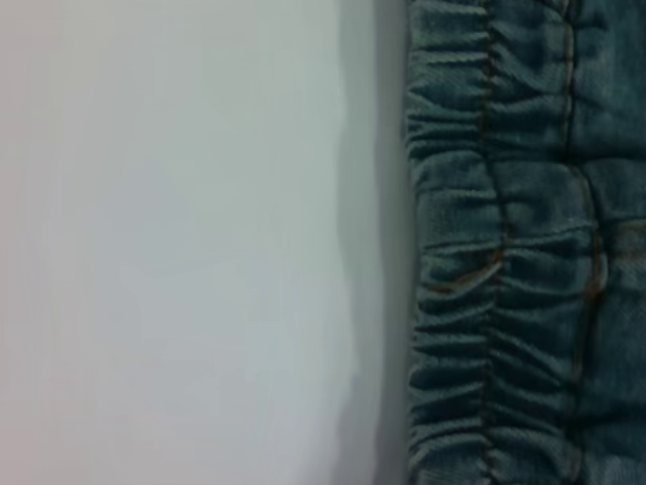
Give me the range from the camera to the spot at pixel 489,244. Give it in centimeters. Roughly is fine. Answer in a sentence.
The spot at pixel 489,244 lies at roughly 21 centimeters from the camera.
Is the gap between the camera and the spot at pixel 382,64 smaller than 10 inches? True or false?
True.
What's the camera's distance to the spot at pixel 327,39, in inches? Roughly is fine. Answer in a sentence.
Relative to the camera, the spot at pixel 327,39 sits at a depth of 8 inches.
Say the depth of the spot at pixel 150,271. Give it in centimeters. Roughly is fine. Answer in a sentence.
The distance from the camera to the spot at pixel 150,271 is 18 centimeters.
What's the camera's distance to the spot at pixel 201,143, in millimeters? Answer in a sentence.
The spot at pixel 201,143 is at a depth of 190 millimeters.
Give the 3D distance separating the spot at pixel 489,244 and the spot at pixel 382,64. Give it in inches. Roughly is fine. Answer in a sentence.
The spot at pixel 382,64 lies at a distance from the spot at pixel 489,244 of about 2 inches.
